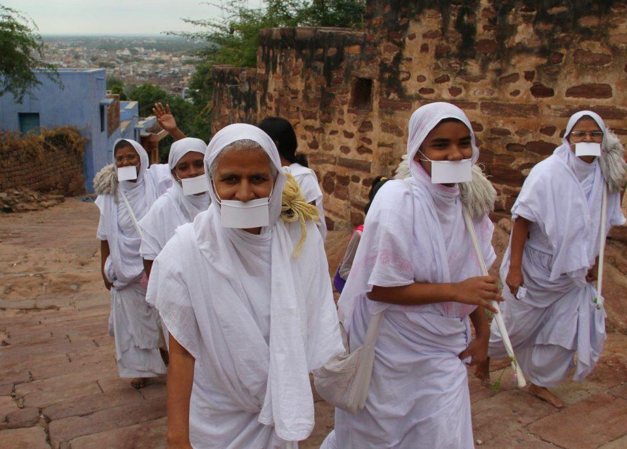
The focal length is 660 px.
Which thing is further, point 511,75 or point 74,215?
point 74,215

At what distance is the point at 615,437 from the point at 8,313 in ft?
19.3

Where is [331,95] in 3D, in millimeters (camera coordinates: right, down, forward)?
(214, -1538, 7835)

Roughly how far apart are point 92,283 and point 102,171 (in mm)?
4272

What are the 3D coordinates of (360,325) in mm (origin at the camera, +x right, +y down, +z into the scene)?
(209, 455, 2952)

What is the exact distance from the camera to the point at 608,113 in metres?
5.16

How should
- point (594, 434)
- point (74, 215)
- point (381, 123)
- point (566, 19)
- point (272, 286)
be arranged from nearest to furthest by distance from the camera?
1. point (272, 286)
2. point (594, 434)
3. point (566, 19)
4. point (381, 123)
5. point (74, 215)

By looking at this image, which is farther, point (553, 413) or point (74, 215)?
point (74, 215)

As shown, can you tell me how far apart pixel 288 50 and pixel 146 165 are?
417cm

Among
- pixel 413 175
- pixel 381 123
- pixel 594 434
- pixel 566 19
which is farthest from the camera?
pixel 381 123

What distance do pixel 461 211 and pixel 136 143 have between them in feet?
9.30

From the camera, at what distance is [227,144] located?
7.17ft

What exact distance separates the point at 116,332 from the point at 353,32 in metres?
4.46

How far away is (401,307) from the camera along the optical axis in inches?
110

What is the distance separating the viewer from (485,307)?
2681mm

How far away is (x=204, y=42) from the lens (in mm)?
22239

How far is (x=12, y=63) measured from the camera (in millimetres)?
17817

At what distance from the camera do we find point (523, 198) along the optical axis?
4.07 m

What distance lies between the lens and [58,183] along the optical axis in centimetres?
2002

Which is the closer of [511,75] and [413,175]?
[413,175]

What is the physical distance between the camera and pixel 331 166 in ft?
26.3

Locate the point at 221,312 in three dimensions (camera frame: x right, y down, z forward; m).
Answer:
(-0.30, 0.29, 2.14)

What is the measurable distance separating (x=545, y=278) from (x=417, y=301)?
67.2 inches
